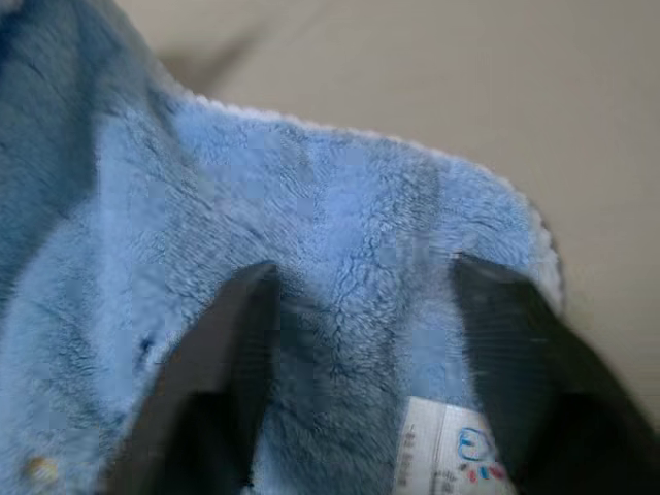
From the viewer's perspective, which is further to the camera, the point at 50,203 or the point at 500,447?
the point at 50,203

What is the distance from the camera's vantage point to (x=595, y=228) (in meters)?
0.099

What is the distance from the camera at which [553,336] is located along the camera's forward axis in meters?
0.068

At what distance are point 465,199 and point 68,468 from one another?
0.361 feet

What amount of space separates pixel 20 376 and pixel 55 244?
0.110 ft

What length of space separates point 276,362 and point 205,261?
30mm

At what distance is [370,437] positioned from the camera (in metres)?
0.088

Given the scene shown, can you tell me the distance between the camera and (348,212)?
108 mm

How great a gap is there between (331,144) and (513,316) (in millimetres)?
73

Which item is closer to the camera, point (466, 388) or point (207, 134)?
point (466, 388)

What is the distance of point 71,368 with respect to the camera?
0.091 m

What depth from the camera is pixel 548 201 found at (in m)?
0.104

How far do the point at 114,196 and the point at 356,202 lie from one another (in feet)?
0.210

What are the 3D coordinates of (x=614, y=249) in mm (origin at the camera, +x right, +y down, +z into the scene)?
(69, 0, 96)

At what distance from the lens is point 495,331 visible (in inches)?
3.07

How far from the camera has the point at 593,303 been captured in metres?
0.091

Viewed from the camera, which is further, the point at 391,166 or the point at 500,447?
the point at 391,166

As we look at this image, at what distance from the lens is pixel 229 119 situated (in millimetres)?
125

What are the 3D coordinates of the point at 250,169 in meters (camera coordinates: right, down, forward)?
(-0.022, -0.022, 0.118)

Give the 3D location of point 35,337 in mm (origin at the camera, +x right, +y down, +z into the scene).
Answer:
(-67, 21, 94)

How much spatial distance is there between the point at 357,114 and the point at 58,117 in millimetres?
85
